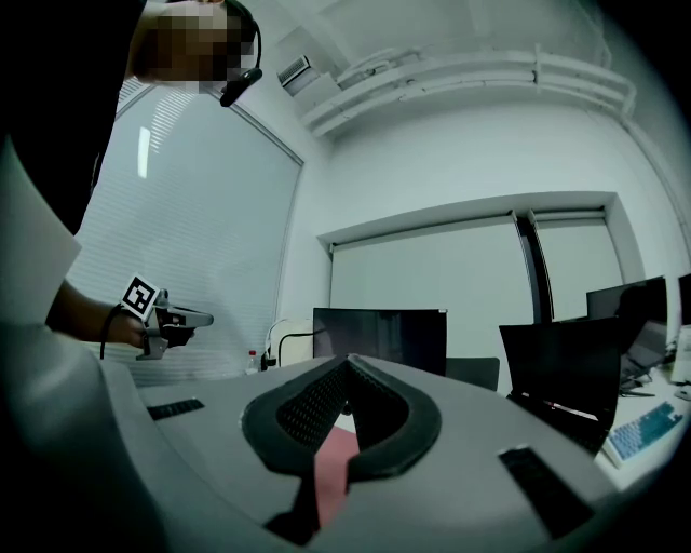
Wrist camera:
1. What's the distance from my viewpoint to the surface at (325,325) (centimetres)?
About 77.9 centimetres.
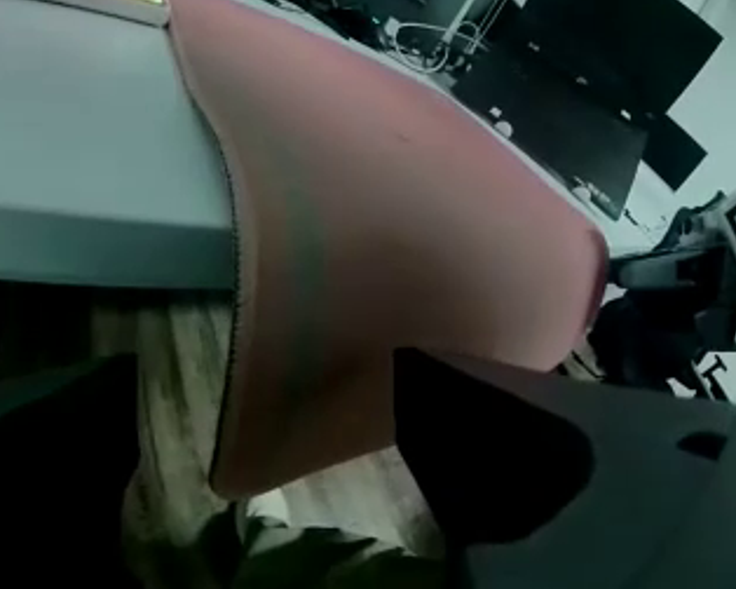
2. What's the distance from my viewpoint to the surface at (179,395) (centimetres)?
About 75.0 centimetres.
